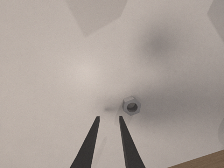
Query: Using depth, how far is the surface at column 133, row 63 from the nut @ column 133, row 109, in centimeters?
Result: Around 7.3 cm.
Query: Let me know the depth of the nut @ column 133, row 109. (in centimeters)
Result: Around 13.2 cm.
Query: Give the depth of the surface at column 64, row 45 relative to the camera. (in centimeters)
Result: Around 11.5 cm.
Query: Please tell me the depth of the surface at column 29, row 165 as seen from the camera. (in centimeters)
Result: Around 16.9 cm.
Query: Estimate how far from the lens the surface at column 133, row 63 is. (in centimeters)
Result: Around 12.1 cm.
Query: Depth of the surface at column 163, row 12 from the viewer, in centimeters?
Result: Around 10.6 cm.
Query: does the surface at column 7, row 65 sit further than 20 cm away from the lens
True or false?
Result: False.
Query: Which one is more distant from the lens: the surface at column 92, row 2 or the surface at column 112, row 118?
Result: The surface at column 112, row 118.
